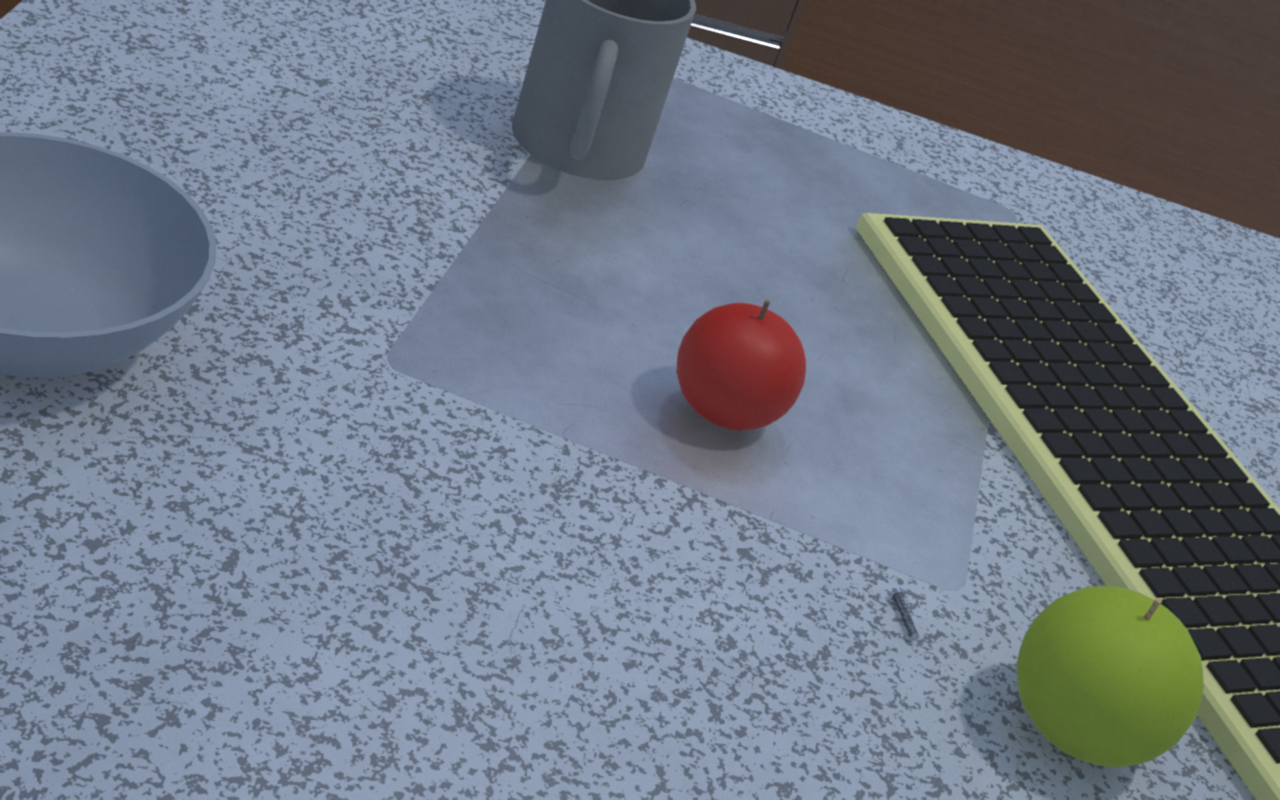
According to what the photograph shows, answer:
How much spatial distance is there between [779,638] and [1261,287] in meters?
0.547

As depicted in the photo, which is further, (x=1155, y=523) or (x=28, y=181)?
(x=1155, y=523)

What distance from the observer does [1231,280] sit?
1081mm

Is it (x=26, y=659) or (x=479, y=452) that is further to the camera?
(x=479, y=452)

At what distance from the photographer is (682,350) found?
78.3cm

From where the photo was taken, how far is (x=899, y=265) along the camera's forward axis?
0.946 metres

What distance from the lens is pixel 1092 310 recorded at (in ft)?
3.147

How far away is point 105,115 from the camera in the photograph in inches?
33.74

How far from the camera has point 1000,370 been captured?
0.879 m

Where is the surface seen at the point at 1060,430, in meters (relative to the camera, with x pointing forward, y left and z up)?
(0.852, -0.213, -0.015)

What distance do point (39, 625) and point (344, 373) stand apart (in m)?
0.199

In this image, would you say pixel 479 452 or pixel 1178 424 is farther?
pixel 1178 424

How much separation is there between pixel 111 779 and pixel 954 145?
746mm

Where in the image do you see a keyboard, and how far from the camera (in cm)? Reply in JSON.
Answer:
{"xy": [1109, 452], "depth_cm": 84.7}

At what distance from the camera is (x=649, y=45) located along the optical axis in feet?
2.957

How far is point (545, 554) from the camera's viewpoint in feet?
2.282

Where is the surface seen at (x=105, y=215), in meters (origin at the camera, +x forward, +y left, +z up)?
(0.747, 0.237, 0.082)

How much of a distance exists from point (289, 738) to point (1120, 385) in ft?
1.683
